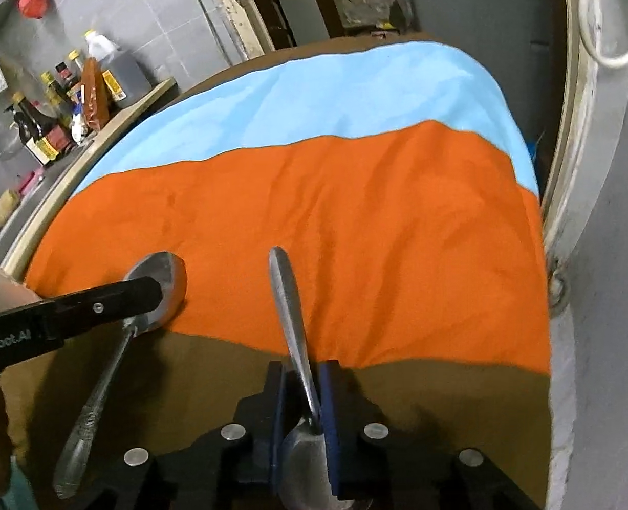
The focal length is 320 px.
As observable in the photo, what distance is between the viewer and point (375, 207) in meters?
0.171

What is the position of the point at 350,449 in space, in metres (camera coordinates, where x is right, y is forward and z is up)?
(0.010, 0.071, -0.051)

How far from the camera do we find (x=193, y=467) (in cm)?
5.9

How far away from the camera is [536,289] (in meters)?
0.131

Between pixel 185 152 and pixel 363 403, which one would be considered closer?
pixel 363 403

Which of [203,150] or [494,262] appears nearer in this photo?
[494,262]

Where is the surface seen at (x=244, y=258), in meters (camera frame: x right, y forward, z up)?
(-0.039, 0.175, -0.002)

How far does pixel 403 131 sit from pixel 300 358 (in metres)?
0.166

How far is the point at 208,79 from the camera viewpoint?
39.4 centimetres

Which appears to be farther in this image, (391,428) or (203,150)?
(203,150)

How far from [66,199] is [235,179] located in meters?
0.444

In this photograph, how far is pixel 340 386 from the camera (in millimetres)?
101

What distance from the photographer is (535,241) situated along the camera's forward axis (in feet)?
0.535

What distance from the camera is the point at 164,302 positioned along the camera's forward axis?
0.155 metres

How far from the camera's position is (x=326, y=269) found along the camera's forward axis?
0.156 m

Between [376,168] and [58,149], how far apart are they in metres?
0.893

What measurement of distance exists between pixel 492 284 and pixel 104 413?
0.217m

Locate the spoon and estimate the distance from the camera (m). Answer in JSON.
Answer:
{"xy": [163, 279], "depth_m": 0.158}

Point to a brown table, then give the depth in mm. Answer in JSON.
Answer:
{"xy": [424, 407], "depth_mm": 103}
